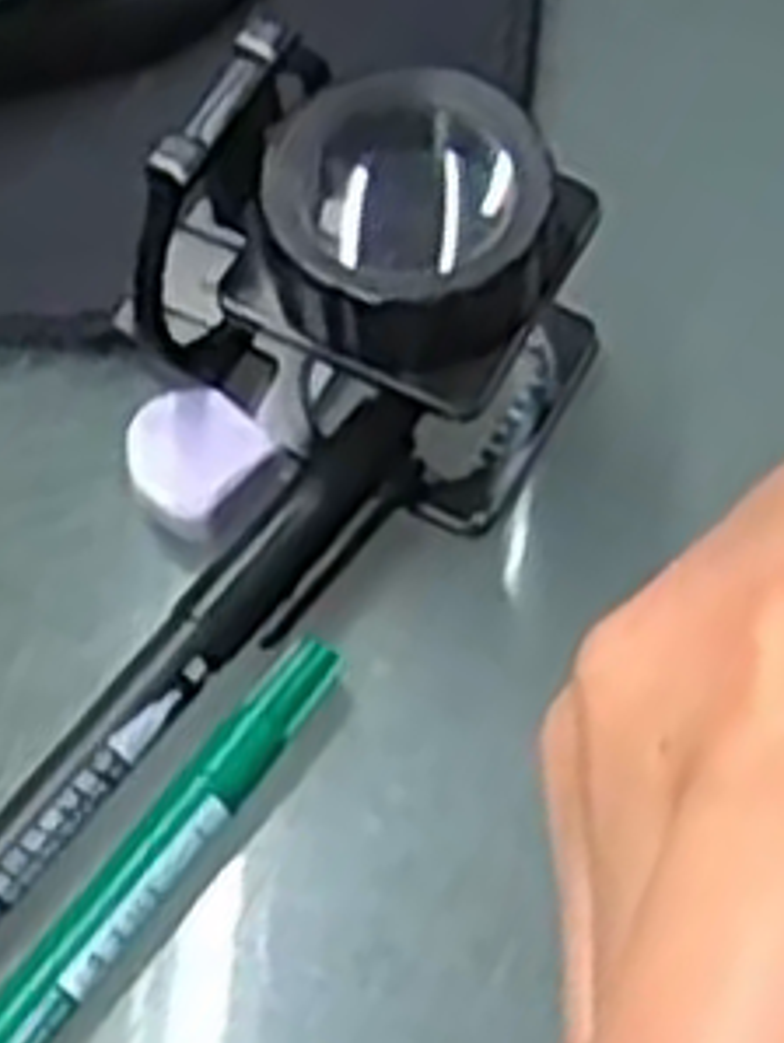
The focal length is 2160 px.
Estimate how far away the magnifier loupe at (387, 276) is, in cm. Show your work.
Edges: (442, 66), (442, 527)
Actual span ~ 6.5 cm
Span in the image = 527 - 66 = 461 px
Depth = focal length * actual span / span in the image = 2160 * 6.5 / 461 = 30.5 cm
